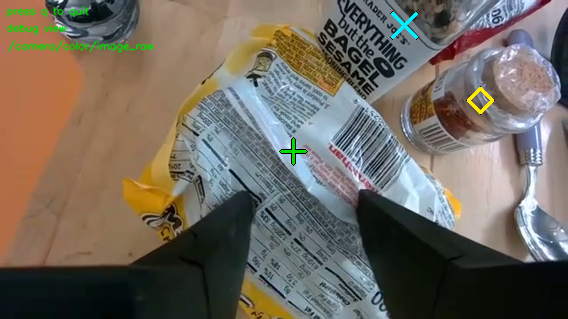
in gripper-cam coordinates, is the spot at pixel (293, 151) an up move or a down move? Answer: Per the wrist feed, pointing the jaws at the spot at pixel (293, 151) needs a move up.
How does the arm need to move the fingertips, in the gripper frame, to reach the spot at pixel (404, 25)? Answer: From the current fingertip position, the spot at pixel (404, 25) is reached by moving 28 millimetres right, 63 millimetres up and 6 millimetres forward.
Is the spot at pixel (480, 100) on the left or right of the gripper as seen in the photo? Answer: To line up with the spot at pixel (480, 100), the gripper must shift right.
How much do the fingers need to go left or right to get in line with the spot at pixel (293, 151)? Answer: The left/right gap between the gripper fingers and the spot at pixel (293, 151) measures 7 millimetres left.
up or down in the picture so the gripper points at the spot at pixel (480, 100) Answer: For the jaws to point directly at the spot at pixel (480, 100), the camera frame direction is up.
